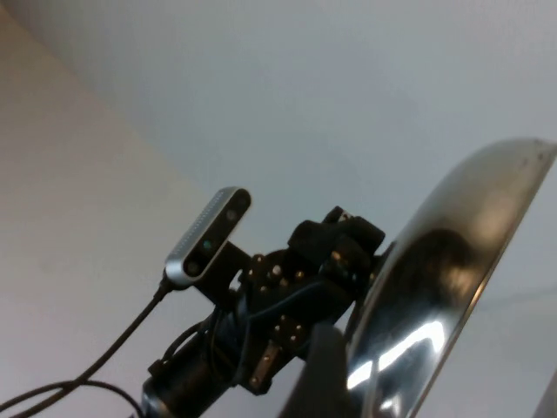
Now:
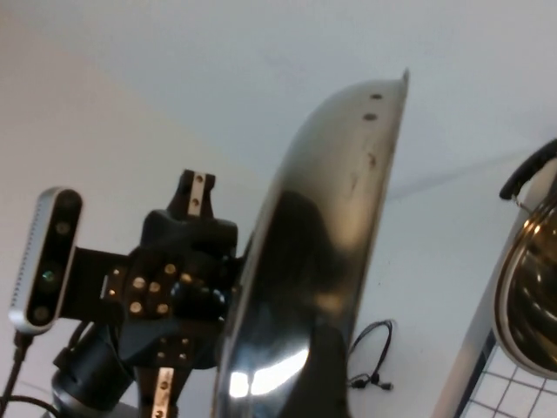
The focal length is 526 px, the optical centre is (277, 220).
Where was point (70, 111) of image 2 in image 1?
[146, 193]
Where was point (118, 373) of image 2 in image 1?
[208, 382]
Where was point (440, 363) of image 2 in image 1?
out of view
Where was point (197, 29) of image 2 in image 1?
[280, 136]
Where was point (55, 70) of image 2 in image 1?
[141, 156]
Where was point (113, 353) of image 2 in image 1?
[208, 362]
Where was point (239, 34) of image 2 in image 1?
[318, 145]
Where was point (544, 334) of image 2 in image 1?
out of view
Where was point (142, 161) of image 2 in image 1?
hidden
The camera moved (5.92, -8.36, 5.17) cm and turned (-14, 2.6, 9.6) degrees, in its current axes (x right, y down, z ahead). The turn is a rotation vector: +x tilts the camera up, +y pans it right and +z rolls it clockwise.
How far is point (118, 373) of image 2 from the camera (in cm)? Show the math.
Same point in image 1: (208, 382)
Lens distortion: small
With the camera's turn undone = (208, 382) rotated by (14, -2.6, -9.6) degrees = (204, 260)
Disparity in y = 260 - 373 = -113 px
Pixels from centre = 260 - 220 = 40 px
Depth = (focal length × move down - pixels from centre × move ahead) / disparity = (526 × (-8.36) - 40 × 5.17) / (-113) = (-4397.36 - 206.8) / (-113) = -4604.16 / (-113) = 40.7 cm
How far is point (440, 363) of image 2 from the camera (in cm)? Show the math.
Same point in image 1: out of view, so can't triangulate
Depth ≈ 78.1 cm
